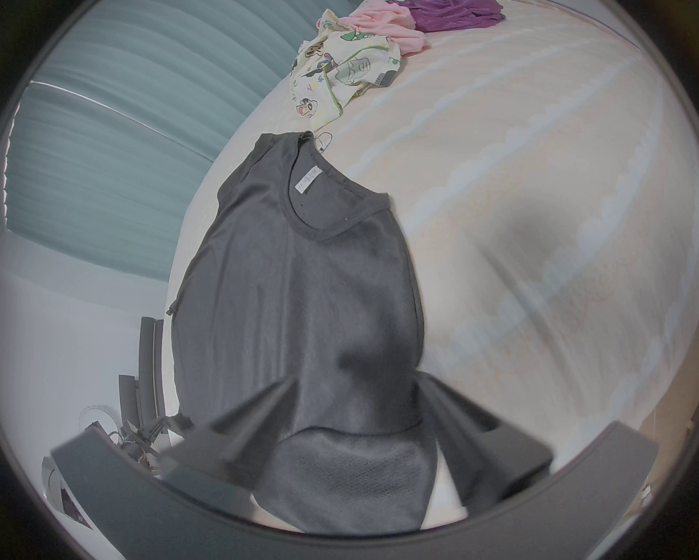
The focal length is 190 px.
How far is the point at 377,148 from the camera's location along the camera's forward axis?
0.14 meters

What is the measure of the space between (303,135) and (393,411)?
0.960 feet

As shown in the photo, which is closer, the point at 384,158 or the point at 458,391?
the point at 458,391

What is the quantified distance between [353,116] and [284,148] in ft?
0.37

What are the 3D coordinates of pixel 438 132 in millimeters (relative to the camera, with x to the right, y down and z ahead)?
(70, -113, 115)

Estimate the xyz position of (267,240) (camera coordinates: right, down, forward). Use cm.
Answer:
(-8.9, -4.3, 19.4)

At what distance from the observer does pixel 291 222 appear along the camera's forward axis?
0.566 feet

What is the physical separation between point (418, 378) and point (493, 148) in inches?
5.83

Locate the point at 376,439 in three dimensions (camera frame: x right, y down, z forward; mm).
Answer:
(15, 86, 82)

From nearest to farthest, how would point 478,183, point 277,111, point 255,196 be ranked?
point 478,183, point 255,196, point 277,111

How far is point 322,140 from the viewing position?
199 millimetres

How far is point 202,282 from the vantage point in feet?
1.01

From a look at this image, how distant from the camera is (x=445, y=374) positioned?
81mm

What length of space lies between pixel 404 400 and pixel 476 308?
0.191 feet

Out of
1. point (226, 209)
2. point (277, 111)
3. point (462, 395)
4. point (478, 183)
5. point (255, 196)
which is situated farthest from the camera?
point (277, 111)

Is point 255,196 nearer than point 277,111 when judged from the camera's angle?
Yes

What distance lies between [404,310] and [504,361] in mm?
56

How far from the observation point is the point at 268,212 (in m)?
0.21

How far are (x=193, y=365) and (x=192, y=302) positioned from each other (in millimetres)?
134

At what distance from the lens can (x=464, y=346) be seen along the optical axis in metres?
0.08

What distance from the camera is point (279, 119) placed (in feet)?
1.12

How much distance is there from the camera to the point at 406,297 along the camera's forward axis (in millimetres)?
99

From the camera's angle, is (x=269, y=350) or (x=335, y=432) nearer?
(x=335, y=432)
